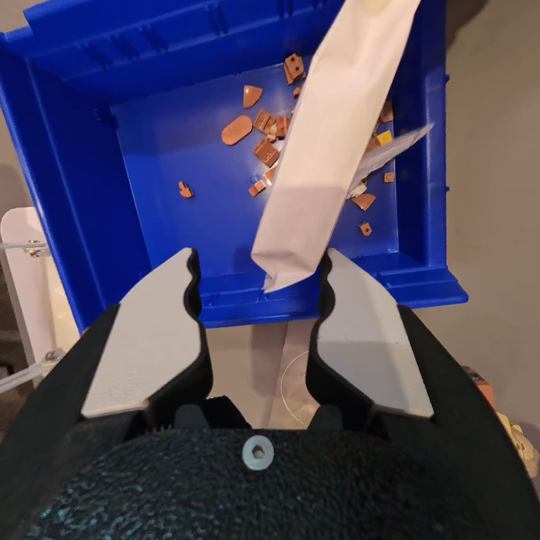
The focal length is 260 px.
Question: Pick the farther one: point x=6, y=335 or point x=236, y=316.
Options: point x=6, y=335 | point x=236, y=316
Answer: point x=6, y=335

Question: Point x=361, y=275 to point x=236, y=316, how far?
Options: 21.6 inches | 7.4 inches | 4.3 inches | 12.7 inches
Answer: 4.3 inches

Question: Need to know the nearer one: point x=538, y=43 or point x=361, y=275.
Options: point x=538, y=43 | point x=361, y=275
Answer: point x=361, y=275

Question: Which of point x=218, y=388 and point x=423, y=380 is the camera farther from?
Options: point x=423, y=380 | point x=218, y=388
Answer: point x=218, y=388

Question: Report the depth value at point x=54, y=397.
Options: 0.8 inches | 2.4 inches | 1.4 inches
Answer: 2.4 inches

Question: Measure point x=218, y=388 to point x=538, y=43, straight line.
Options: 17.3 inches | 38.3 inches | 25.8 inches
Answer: 17.3 inches

